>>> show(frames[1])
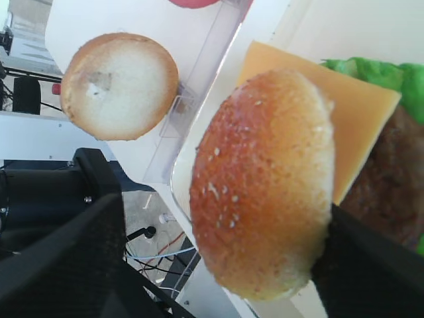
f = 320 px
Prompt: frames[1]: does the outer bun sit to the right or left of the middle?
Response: left

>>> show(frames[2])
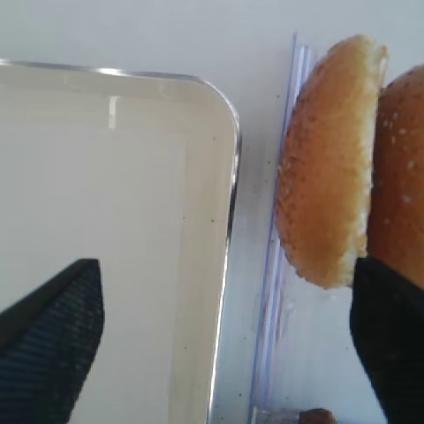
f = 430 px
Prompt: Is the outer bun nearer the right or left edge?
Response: right

